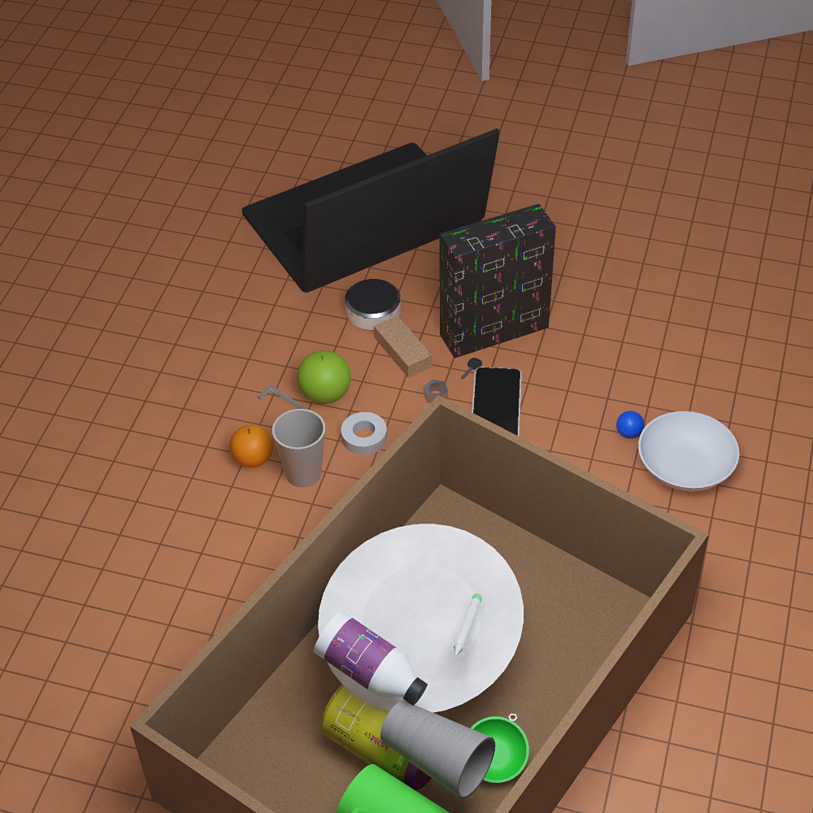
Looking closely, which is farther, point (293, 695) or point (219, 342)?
point (219, 342)

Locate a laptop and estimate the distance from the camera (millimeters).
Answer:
(375, 209), 2321 millimeters

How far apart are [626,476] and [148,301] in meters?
0.795

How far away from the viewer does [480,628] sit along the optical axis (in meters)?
1.868

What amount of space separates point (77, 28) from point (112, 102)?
0.803ft

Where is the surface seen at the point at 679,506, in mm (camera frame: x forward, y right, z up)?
(2115, 374, -138)

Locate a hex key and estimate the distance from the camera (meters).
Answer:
(280, 395), 2.257 meters

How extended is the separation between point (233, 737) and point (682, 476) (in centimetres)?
71.8

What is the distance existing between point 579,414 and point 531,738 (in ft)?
1.757

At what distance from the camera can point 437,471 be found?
2.117 meters

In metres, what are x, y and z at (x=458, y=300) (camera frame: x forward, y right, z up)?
(2.218, 0.074, 0.153)

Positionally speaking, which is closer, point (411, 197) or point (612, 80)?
point (411, 197)

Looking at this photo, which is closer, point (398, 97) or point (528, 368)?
point (528, 368)

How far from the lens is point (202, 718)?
1832mm

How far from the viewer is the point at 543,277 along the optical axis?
225.8 centimetres

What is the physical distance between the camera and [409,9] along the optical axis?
2.908m

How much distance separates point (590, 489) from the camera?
6.361 ft

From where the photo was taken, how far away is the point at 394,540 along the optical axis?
1938 mm

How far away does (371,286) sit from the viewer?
2362 millimetres
